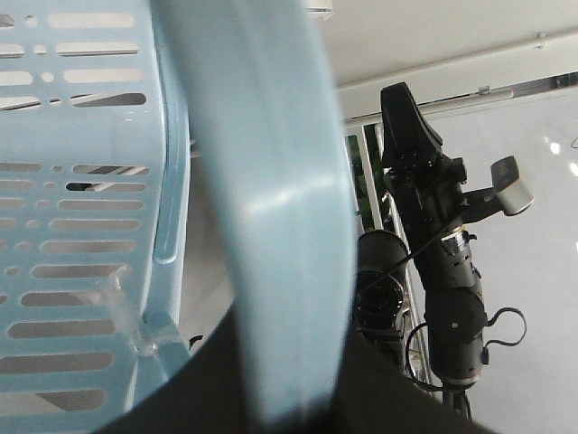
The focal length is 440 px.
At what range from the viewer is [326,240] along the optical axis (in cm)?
6.3

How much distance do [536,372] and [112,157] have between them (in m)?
1.34

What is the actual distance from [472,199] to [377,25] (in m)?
1.01

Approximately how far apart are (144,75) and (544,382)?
1382mm

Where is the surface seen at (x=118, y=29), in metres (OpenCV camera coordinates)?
(-0.096, -0.101, 0.272)

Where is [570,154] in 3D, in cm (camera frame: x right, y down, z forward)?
(68.0, -9.9, 104.5)

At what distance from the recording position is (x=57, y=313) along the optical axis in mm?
231

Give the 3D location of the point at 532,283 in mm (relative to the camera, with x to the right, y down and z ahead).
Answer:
(657, 223, 1161)

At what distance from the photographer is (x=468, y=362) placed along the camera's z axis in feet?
1.44

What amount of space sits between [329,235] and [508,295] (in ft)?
4.28

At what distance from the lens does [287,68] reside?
0.06m

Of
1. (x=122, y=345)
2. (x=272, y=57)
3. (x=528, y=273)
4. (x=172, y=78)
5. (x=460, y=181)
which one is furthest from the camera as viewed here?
(x=528, y=273)

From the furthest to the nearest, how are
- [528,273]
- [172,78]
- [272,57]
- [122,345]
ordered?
[528,273] > [172,78] > [122,345] > [272,57]

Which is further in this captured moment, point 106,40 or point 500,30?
point 500,30

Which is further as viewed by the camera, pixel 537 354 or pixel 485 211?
pixel 537 354

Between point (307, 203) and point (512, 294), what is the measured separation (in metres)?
1.31

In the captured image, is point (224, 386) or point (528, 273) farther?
point (528, 273)

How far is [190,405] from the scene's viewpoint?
0.214 feet

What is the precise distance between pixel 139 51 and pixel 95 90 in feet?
0.14

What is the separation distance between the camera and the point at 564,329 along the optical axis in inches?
46.18

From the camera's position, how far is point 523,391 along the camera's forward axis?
1264mm

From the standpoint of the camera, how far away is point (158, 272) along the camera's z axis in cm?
25.3

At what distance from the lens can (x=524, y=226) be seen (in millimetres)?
1124
